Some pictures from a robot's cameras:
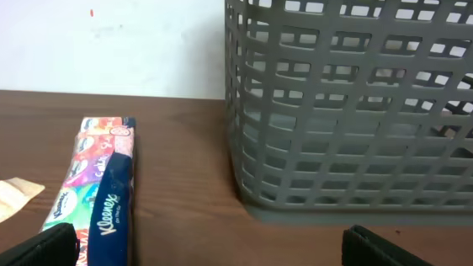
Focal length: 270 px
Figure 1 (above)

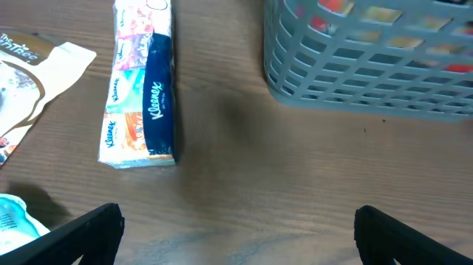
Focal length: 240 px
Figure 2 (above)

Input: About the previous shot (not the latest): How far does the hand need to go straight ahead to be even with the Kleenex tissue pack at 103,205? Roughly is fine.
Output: 0.13 m
